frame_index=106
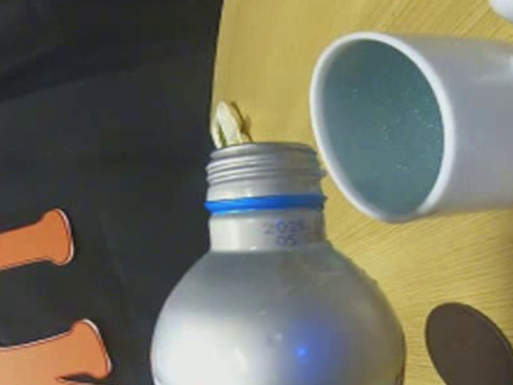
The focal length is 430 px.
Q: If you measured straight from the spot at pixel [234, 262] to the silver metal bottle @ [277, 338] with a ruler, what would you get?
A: 0.9 in
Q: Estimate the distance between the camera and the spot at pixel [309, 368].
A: 3.0 in
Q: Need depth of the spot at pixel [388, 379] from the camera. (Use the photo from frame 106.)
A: 3.3 in
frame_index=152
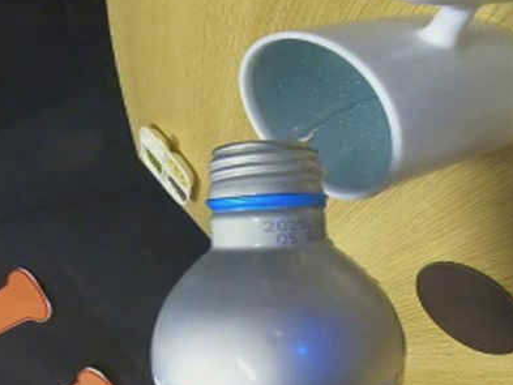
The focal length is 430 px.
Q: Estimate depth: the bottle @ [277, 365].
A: 3.0 in
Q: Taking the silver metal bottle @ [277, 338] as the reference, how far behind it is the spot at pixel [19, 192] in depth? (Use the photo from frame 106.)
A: 24.1 in
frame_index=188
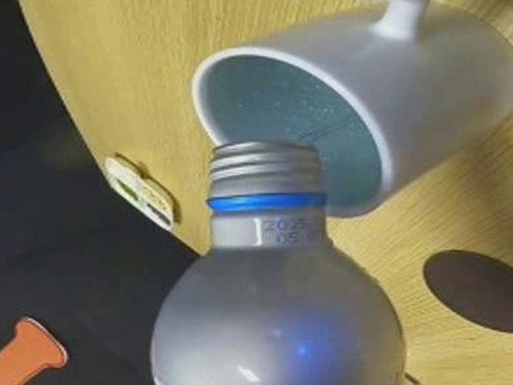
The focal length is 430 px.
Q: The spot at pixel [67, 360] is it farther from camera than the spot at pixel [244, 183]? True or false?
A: true
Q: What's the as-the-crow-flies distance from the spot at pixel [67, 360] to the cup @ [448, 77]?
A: 28.3 in
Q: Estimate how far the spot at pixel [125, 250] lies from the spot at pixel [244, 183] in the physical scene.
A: 26.1 in
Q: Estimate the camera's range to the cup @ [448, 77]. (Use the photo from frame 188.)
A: 4.1 in
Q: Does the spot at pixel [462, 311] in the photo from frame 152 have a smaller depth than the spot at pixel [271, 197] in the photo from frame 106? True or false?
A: false
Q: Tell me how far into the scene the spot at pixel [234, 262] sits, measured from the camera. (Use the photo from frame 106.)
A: 3.7 in
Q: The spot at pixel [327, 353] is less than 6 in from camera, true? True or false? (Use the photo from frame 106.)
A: true
